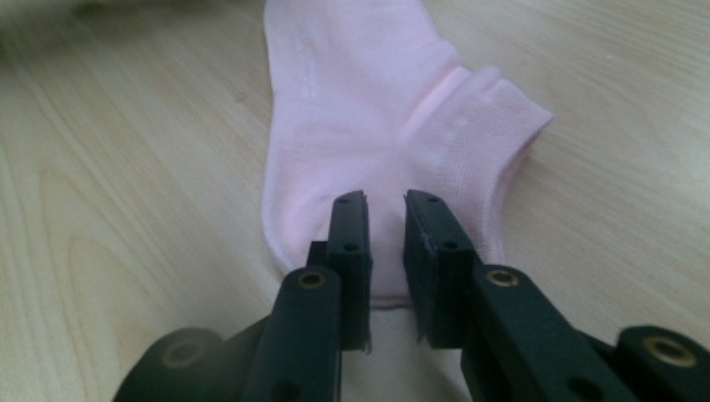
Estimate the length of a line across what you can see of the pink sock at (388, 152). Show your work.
Real span ~ 8.1 cm
Opposite edges: (270, 152), (523, 154)
Span in the image = sqrt((523 - 270)**2 + (154 - 152)**2) = 253 px
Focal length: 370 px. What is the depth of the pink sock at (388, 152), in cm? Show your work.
Depth = focal length * real span / span in the image = 370 * 8.1 / 253 = 11.8 cm
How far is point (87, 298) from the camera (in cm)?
11.5
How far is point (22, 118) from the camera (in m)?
0.164
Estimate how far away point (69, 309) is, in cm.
11.3
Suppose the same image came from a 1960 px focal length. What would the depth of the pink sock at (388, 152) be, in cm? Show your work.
Depth = focal length * real span / span in the image = 1960 * 8.1 / 253 = 62.8 cm
